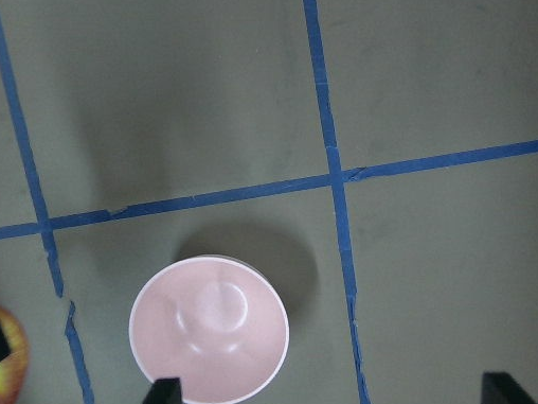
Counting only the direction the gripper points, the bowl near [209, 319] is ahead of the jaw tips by 9.9 in.
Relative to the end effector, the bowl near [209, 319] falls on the left.
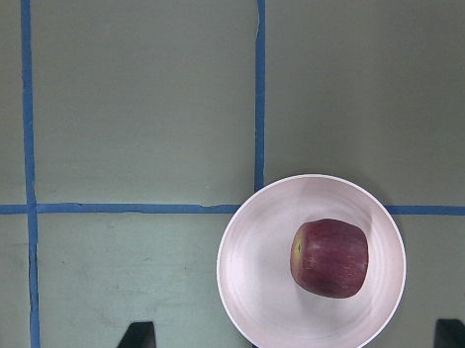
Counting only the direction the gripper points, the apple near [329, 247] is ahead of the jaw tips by 10.2 in.
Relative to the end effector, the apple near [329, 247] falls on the right.
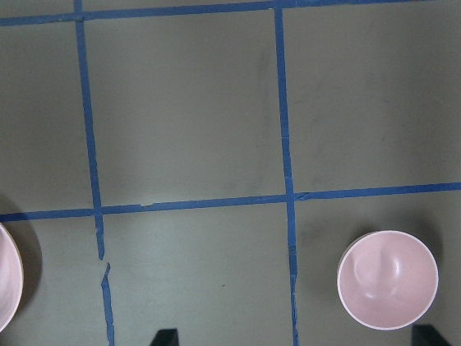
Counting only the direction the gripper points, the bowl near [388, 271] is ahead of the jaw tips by 13.1 in.
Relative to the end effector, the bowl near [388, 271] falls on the right.
